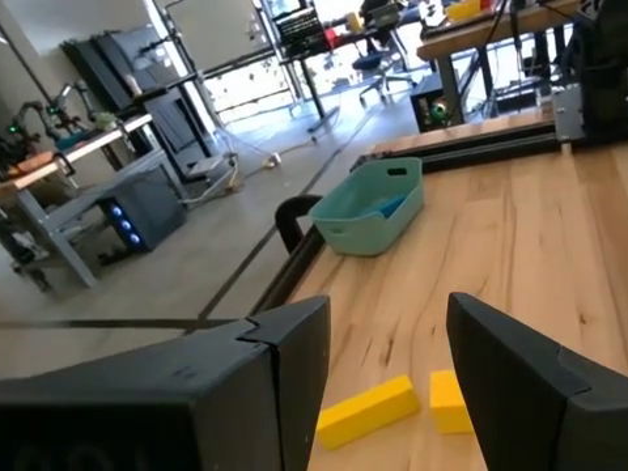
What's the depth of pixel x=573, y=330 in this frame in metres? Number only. 0.31
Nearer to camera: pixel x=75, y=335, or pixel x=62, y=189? pixel x=75, y=335
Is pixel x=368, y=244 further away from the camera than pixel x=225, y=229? No.
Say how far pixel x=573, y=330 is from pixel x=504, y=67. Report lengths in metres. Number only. 3.05
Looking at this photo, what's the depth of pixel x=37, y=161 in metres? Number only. 3.04
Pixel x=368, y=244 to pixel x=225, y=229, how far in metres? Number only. 2.73
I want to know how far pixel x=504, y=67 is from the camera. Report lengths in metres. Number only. 2.85
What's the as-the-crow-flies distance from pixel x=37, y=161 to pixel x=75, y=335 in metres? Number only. 1.27
